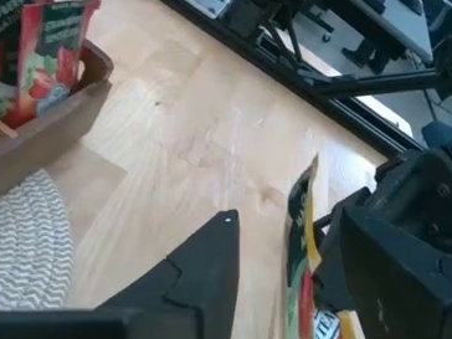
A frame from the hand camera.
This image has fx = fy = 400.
How much does the wrist need to advance for the fingertips to be even with the wooden tray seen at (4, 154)? I need it in centimeters. Just the number. -> 8.4
On which side, left or right, of the fingers is the wooden tray? -> left
